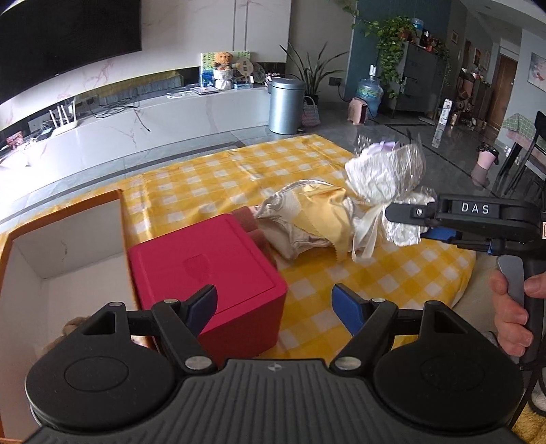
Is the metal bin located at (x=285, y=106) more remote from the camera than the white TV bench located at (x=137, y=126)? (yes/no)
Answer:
yes
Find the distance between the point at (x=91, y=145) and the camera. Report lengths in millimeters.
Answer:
1221
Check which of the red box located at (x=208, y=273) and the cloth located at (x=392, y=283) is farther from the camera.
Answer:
cloth
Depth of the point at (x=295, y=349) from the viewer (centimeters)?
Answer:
26.9
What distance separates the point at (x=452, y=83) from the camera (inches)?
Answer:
107.8
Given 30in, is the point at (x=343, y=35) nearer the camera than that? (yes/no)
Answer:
no
